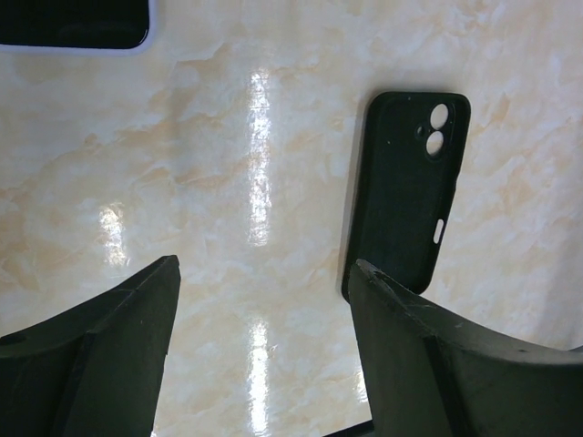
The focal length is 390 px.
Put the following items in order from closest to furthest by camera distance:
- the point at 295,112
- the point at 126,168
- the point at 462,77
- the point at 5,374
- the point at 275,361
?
1. the point at 5,374
2. the point at 126,168
3. the point at 295,112
4. the point at 462,77
5. the point at 275,361

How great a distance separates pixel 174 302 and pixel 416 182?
0.641 feet

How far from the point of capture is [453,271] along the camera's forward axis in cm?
33.8

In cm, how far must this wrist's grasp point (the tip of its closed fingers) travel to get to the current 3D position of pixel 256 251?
10.1

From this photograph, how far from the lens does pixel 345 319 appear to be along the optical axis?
306mm

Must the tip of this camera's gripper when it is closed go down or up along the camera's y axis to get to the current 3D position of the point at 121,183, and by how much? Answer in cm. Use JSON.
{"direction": "up", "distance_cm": 3.8}

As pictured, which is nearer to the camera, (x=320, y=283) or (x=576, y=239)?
(x=320, y=283)

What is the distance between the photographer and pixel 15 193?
0.178 m

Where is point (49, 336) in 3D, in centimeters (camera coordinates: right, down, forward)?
(-4.7, 2.3, 7.2)

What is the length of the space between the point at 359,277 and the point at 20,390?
103 millimetres

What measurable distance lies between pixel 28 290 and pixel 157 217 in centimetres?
7.7

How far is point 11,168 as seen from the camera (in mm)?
173

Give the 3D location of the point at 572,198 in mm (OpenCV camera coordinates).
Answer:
(251, -18, 371)

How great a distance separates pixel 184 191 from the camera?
21.4 cm

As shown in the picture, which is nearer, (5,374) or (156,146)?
(5,374)

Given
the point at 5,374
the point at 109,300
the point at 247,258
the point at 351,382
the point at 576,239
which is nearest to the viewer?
the point at 5,374

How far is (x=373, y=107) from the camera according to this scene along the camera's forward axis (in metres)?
0.242

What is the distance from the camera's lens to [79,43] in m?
0.158

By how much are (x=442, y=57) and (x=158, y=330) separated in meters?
0.235

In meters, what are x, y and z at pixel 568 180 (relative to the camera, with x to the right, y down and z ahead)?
(0.240, -0.033, 0.359)

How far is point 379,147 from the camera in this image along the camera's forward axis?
9.89 inches

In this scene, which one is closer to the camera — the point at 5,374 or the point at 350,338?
the point at 5,374

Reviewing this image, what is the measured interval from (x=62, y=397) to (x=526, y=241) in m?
0.392

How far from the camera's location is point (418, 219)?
292 mm

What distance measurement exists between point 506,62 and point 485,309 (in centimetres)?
21.9

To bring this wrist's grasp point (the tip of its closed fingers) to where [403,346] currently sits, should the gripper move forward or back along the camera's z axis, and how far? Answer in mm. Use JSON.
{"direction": "back", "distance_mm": 56}

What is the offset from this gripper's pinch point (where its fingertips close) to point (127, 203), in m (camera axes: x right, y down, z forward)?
(-0.076, -0.027, 0.054)
